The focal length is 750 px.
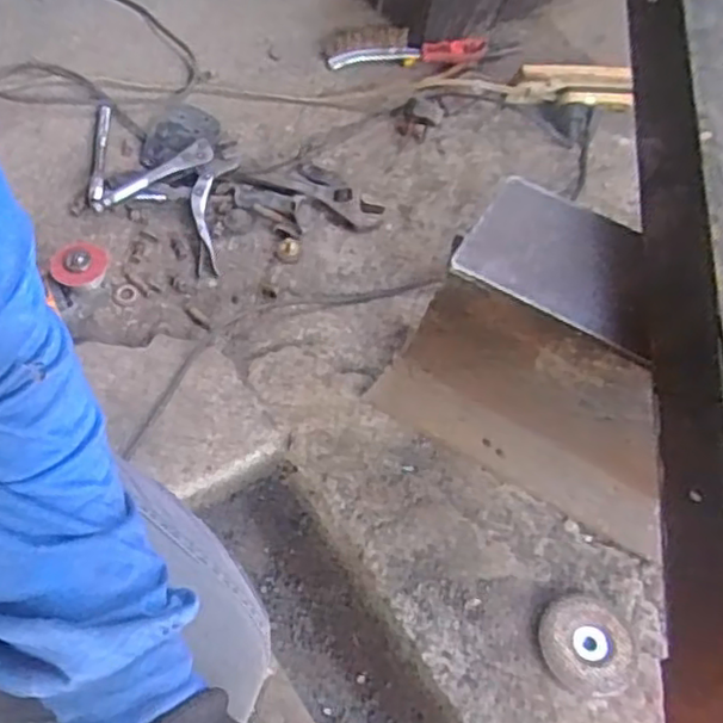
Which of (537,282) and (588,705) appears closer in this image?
(537,282)

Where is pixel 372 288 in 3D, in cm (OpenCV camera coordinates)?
(0.7, -8.7, 93.6)

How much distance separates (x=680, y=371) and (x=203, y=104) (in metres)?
0.77

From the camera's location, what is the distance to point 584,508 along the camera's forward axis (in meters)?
0.81

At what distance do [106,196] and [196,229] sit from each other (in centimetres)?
12.2

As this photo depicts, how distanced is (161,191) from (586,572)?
2.181 feet

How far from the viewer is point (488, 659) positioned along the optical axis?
0.71 meters

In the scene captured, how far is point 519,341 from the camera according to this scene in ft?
2.45

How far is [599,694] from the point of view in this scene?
0.70 metres

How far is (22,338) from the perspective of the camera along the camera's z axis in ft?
1.06

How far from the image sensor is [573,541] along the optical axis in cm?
79.7

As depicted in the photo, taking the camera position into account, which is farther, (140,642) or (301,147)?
(301,147)

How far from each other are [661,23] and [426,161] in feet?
1.16

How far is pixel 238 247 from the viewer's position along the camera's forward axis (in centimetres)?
94.3

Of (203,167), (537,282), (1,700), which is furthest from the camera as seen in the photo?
(203,167)

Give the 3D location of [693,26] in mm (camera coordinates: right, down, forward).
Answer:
(252, -260, 661)

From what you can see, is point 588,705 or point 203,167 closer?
point 588,705

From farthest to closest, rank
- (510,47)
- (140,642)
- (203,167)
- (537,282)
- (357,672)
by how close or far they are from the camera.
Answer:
(510,47), (203,167), (357,672), (537,282), (140,642)

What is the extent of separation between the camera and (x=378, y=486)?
78.2 centimetres

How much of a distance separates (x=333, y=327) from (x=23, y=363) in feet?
1.93

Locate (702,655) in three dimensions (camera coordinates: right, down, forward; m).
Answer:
(0.199, 0.178, 0.479)

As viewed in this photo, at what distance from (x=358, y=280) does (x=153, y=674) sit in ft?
2.20

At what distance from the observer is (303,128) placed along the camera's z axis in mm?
1099
